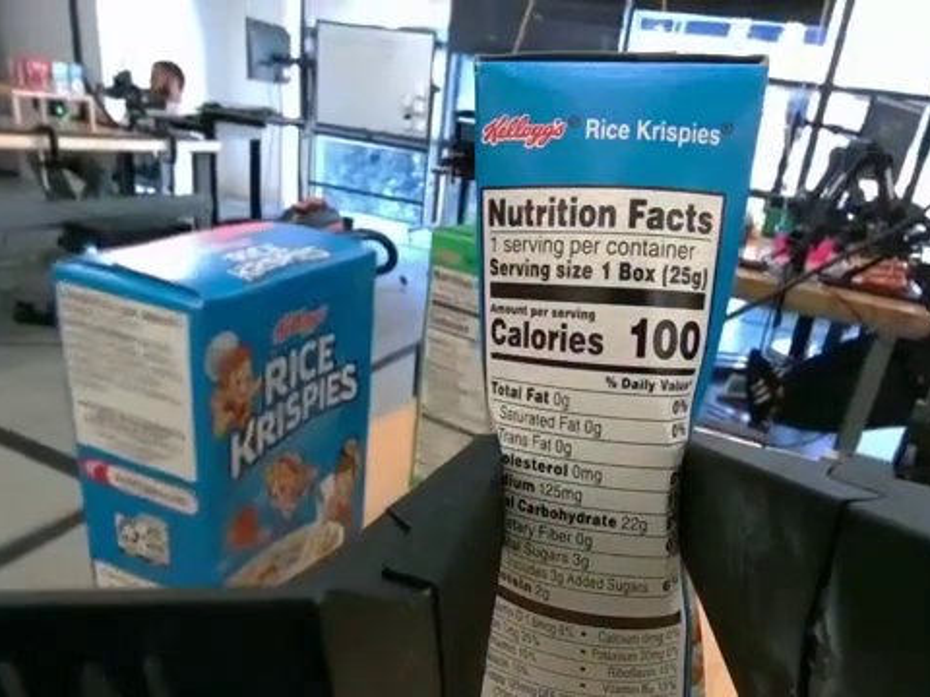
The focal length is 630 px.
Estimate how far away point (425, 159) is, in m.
4.26
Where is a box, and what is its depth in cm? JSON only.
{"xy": [217, 318], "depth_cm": 13.6}
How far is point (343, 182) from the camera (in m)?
4.36
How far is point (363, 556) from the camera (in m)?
0.06
